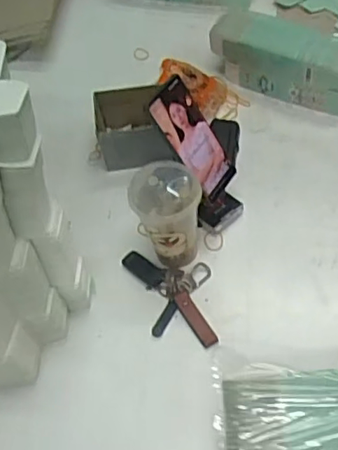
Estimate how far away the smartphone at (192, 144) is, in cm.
73.6
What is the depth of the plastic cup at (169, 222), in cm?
73.3
